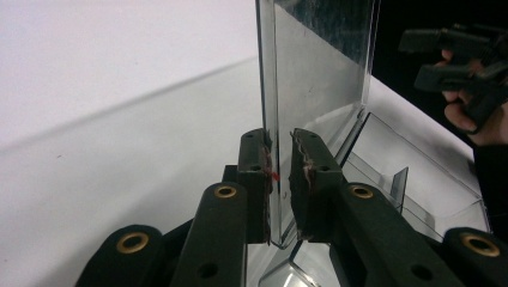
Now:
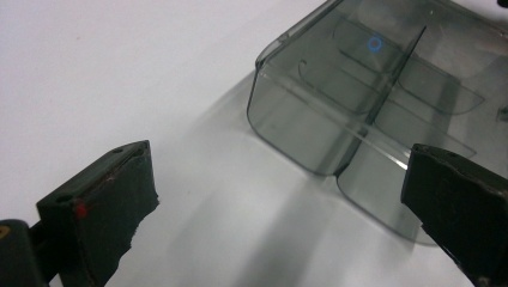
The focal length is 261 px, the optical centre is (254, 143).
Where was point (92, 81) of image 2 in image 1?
[70, 223]
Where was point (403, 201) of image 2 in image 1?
on the gripper
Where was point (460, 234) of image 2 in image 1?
on the gripper
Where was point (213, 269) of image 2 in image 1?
out of view
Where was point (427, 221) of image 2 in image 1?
on the gripper
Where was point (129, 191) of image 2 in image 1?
on the gripper
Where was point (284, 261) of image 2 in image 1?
out of view
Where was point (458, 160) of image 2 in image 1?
on the gripper
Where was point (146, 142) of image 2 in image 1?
on the gripper
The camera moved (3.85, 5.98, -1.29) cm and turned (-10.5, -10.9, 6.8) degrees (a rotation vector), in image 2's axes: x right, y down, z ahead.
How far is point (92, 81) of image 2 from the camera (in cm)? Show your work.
Same point in image 1: (70, 223)
Lens distortion: small
Without the rotation = (70, 223) rotated by (10.5, 10.9, -6.8) degrees = (148, 183)
Shift in y = 183 - 81 = 102 px
Pixels from centre = 183 - 143 = 40 px
Depth = (focal length × move down - pixels from centre × move ahead) / shift = (261 × 5.98 - 40 × (-1.29)) / 102 = (1560.78 - (-51.6)) / 102 = 1612.38 / 102 = 15.8 cm
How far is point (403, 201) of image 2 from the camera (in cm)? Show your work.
Same point in image 1: it moves with the camera, so can't triangulate
Depth ≈ 9.1 cm
